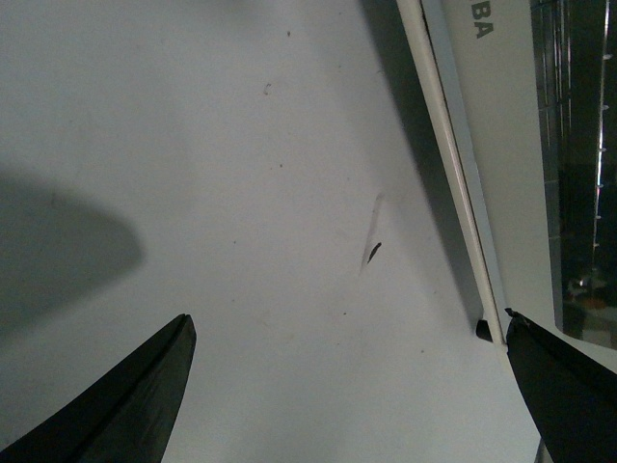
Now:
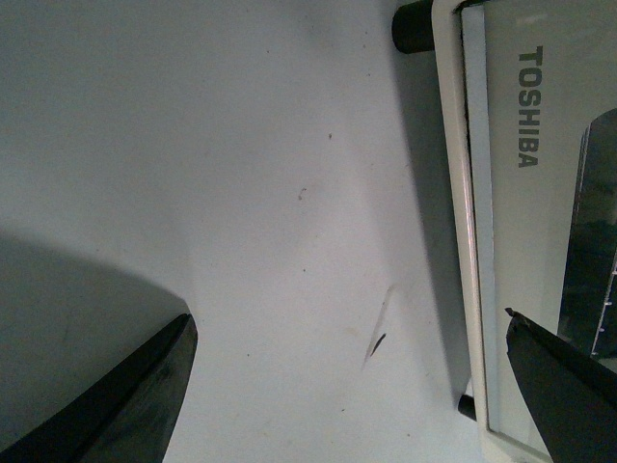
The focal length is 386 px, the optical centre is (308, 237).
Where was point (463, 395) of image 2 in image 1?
[480, 321]
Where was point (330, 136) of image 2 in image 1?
[288, 33]
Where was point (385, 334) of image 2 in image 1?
[380, 243]
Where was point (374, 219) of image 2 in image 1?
[350, 123]
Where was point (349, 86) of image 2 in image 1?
out of view
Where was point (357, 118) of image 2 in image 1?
[316, 17]
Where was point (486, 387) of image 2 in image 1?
[493, 296]
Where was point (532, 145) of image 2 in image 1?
[484, 9]
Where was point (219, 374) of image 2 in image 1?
[207, 258]
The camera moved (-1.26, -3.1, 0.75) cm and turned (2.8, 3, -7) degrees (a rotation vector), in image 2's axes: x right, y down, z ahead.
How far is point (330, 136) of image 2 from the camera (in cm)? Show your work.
In image 1: (288, 33)
Lens distortion: small
With the camera's turn undone = (288, 33) rotated by (-2.8, -3, 7) degrees = (292, 54)
Parallax in y = 54 - 136 = -82 px
Pixels from centre = 54 - 237 = -183 px
Depth = (focal length × move down - pixels from centre × move ahead) / parallax = (386 × (-3.1) - (-183) × 0.75) / (-82) = (-1196.6 - (-137.25)) / (-82) = -1059.35 / (-82) = 12.9 cm
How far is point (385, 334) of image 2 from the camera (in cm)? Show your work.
In image 1: (380, 243)
Lens distortion: small
With the camera's turn undone = (380, 243) rotated by (-2.8, -3, 7) degrees = (357, 269)
Parallax in y = 269 - 334 = -65 px
Pixels from centre = 269 - 237 = 32 px
Depth = (focal length × move down - pixels from centre × move ahead) / parallax = (386 × (-3.1) - 32 × 0.75) / (-65) = (-1196.6 - 24) / (-65) = -1220.6 / (-65) = 18.8 cm
